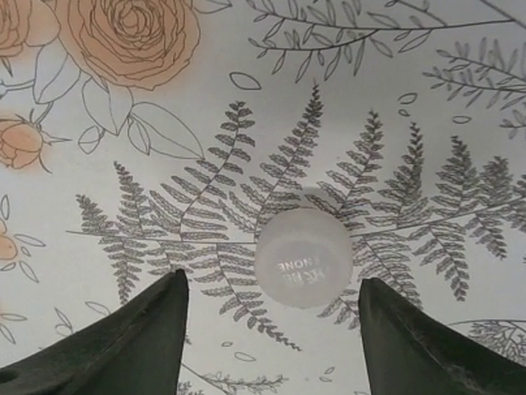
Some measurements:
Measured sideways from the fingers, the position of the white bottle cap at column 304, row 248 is 1.0 cm right.
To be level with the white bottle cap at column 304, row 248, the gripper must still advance 1.7 cm.
